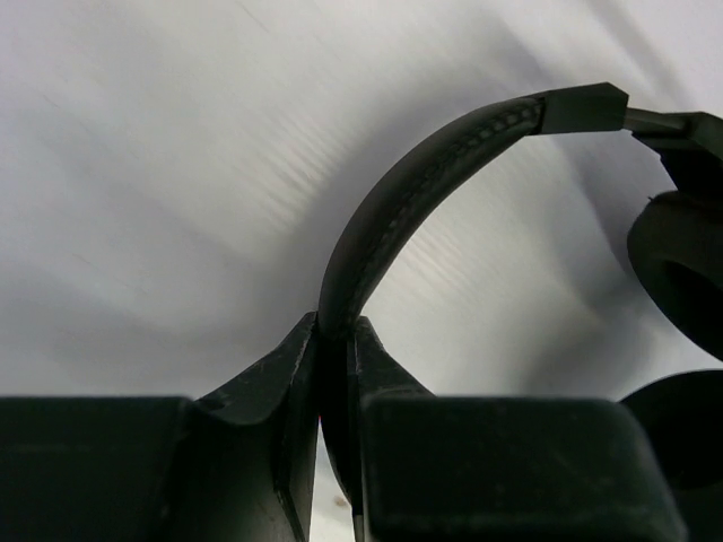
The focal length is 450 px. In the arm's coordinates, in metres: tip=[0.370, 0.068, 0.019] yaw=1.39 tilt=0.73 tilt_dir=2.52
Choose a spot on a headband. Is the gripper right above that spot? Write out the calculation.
Headband: at (418, 193)
Where the gripper would land: (333, 321)
Offset right in the image ≈ 0.013 m
Offset up in the image ≈ 0.045 m
Image right, in the arm's axes = (cos(yaw), sin(yaw)) = (cos(1.39), sin(1.39)) = (0.180, 0.984)
Image up, in the arm's axes = (-sin(yaw), cos(yaw)) = (-0.984, 0.180)
Move = offset right · image right + offset up · image up = 0.013 · (0.180, 0.984) + 0.045 · (-0.984, 0.180) = (-0.042, 0.021) m
Target = tip + move = (0.370, 0.068) + (-0.042, 0.021) = (0.328, 0.089) m
Distance to move = √((-0.042)² + 0.021²) = 0.047 m
Lined up (within 0.02 m)? 0.047 ≥ 0.02, so no
